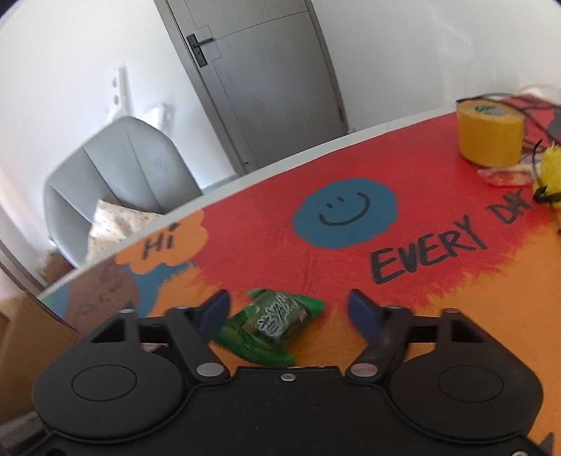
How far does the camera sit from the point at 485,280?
0.428 feet

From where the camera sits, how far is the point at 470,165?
0.208m

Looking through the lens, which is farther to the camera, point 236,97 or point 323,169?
point 236,97

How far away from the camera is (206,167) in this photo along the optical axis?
5.471ft

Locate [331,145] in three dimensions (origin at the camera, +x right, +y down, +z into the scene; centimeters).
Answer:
(5.4, -10.9, 31.6)

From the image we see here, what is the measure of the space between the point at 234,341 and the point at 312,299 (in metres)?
0.057

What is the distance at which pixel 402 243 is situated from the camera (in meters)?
0.176

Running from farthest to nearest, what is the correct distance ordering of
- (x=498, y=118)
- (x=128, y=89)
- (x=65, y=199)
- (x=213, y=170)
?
(x=213, y=170)
(x=128, y=89)
(x=65, y=199)
(x=498, y=118)

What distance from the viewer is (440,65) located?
1.888 feet

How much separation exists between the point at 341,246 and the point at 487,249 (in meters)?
0.112

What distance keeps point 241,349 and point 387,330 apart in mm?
88

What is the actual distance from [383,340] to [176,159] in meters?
0.721

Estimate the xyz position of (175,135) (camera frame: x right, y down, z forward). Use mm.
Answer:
(-718, -605, 1476)

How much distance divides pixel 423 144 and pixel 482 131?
0.081 metres

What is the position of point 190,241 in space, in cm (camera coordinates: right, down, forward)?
(-10.4, 1.1, 26.4)

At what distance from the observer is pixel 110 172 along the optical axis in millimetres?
630

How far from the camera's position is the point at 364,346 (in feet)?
0.441

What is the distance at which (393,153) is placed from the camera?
0.261 meters

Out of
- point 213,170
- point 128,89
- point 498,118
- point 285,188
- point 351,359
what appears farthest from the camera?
point 213,170

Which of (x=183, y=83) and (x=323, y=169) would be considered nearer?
(x=323, y=169)

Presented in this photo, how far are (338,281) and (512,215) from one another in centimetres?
15.4

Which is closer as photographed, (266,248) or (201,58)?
(266,248)

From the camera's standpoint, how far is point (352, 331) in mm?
144
